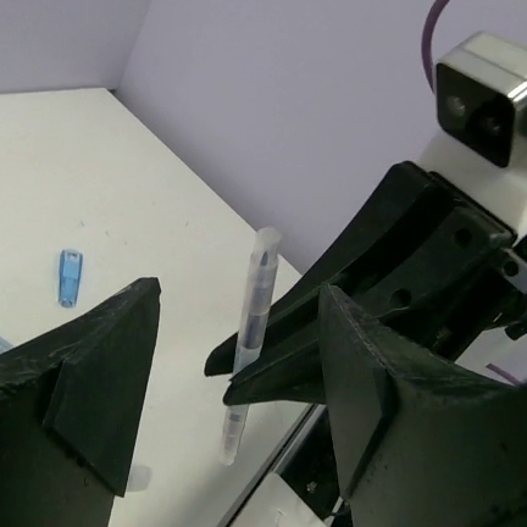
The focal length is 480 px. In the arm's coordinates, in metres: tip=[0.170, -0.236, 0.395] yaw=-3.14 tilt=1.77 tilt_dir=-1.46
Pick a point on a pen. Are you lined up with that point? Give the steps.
Pen: at (264, 259)
Spot straight below the gripper: below the picture
Gap right in the picture ≈ 0.006 m
Gap up in the picture ≈ 0.012 m
Picture right, in the arm's axes = (cos(yaw), sin(yaw)) = (cos(-3.14), sin(-3.14)) = (-1.000, -0.002)
Picture up, in the arm's axes = (-sin(yaw), cos(yaw)) = (0.002, -1.000)
Move = gap right × picture right + gap up × picture up = 0.006 × (-1.000, -0.002) + 0.012 × (0.002, -1.000) = (-0.006, -0.012) m
Target = tip + move = (0.170, -0.236) + (-0.006, -0.012) = (0.164, -0.248) m
Length of the move = √((-0.006)² + (-0.012)²) = 0.013 m
Lined up (within 0.02 m)? 0.013 < 0.02, so yes
